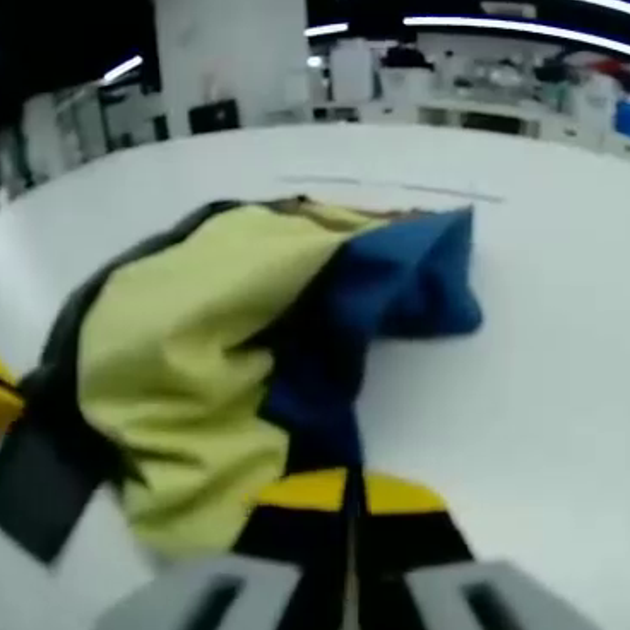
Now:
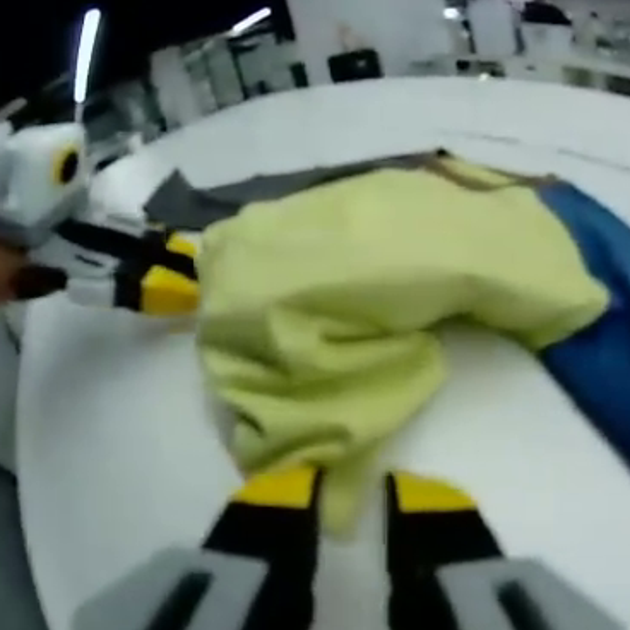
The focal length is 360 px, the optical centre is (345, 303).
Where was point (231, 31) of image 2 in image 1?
[103, 80]
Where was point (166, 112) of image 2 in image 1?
[34, 165]
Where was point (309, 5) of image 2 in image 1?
[178, 55]
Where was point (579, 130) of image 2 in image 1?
[432, 166]
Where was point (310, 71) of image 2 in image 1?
[172, 123]
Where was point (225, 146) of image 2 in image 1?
[85, 202]
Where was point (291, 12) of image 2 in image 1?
[161, 62]
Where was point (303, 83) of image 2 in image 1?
[164, 135]
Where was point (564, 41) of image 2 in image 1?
[422, 84]
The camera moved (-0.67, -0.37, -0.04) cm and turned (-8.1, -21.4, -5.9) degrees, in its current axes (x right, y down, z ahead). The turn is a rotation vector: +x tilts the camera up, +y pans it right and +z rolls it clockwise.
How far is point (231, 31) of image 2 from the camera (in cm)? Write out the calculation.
In image 1: (103, 80)
Lens distortion: too large to triangulate
Depth by eye ≈ 418.0 cm
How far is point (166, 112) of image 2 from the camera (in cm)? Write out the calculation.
In image 1: (34, 165)
Lens distortion: too large to triangulate
Depth by eye ≈ 445.9 cm
